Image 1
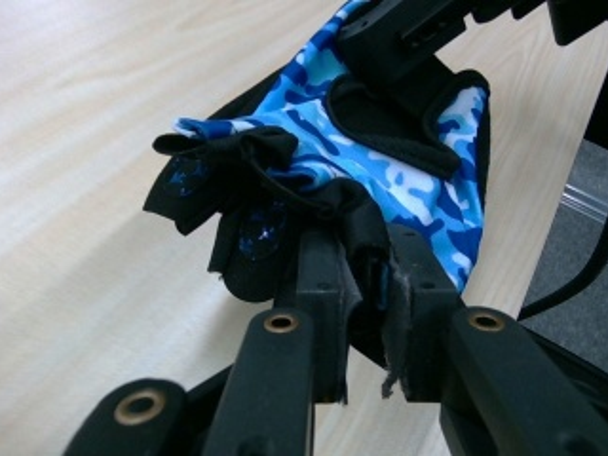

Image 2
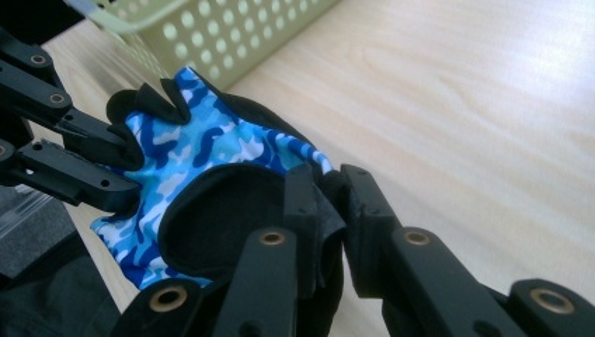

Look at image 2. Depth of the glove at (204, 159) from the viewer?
10.2cm.

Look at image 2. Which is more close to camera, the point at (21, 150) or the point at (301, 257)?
The point at (301, 257).

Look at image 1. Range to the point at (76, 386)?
14.7cm.

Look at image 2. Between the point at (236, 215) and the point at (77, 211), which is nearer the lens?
The point at (236, 215).

